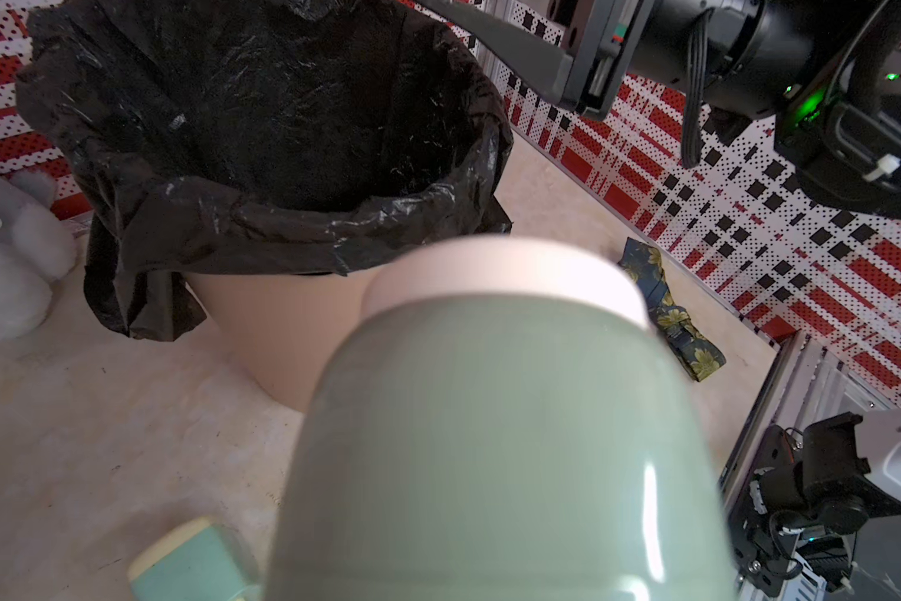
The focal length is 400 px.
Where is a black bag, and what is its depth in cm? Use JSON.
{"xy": [277, 123], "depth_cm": 33.3}
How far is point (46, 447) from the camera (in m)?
0.345
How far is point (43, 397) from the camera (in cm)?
36.2
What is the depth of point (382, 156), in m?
0.366
